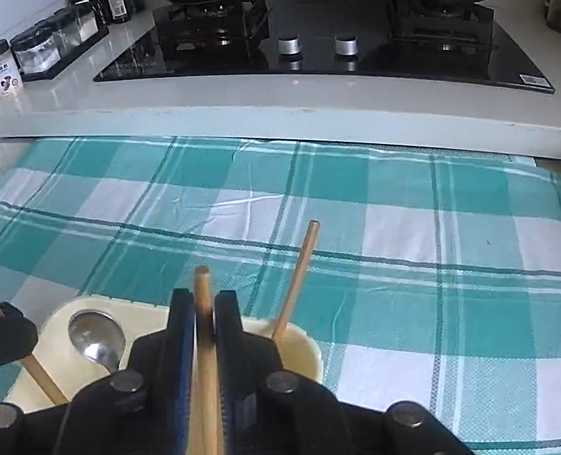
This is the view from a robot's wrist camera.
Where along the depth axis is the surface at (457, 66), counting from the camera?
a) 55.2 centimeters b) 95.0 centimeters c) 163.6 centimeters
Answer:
a) 55.2 centimeters
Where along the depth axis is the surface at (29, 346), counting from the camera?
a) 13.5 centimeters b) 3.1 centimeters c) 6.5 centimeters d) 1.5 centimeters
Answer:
a) 13.5 centimeters
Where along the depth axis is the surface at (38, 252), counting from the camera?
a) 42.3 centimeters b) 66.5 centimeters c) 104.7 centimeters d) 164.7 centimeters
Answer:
a) 42.3 centimeters
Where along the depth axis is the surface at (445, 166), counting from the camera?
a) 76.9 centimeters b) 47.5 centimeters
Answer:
b) 47.5 centimeters
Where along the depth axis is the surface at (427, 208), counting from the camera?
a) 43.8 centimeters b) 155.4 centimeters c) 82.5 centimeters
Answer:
a) 43.8 centimeters
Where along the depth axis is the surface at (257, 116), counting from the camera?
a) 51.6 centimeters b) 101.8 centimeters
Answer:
a) 51.6 centimeters
